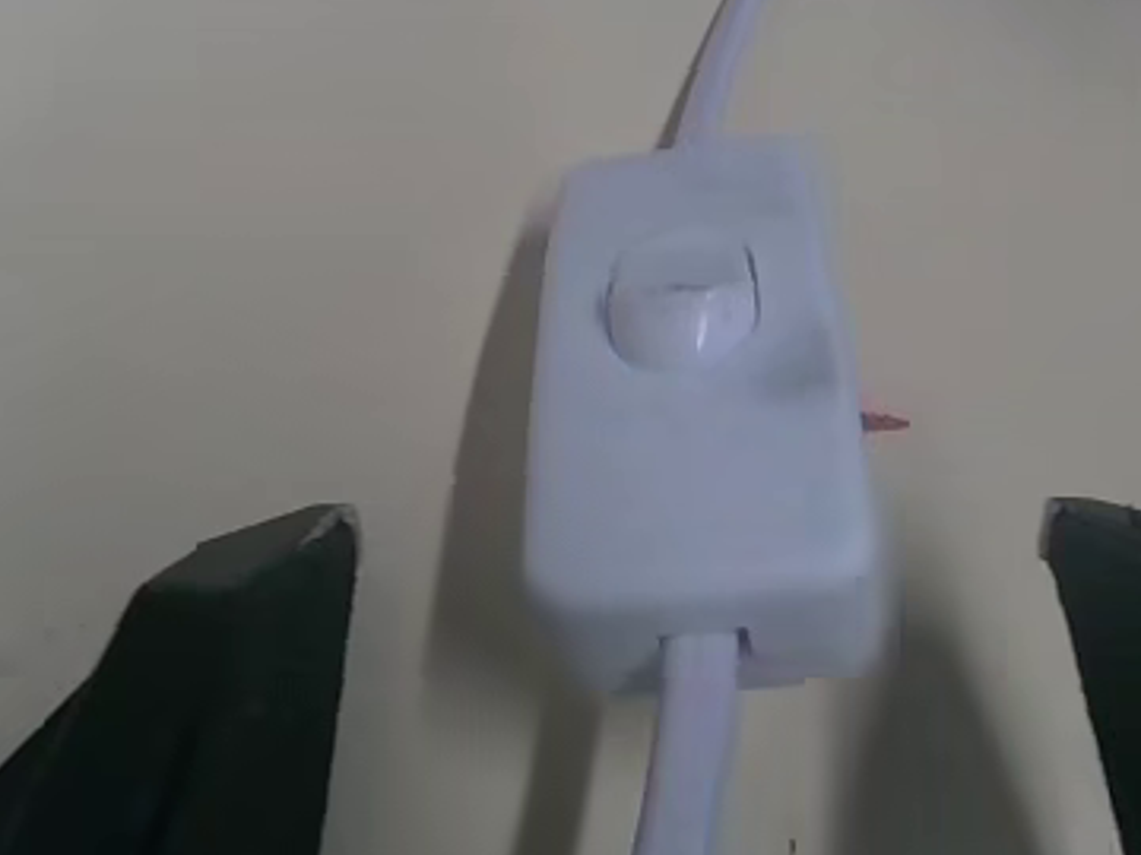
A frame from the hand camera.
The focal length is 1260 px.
How far back from the lens is the small white oblong inline switch at (x=683, y=289)? (in centimeters) Leave out the unit.
Answer: 10
Tell me if the small white oblong inline switch at (x=683, y=289) would slide into a 2.4 cm opening without touching the sides. True or false?
Answer: true
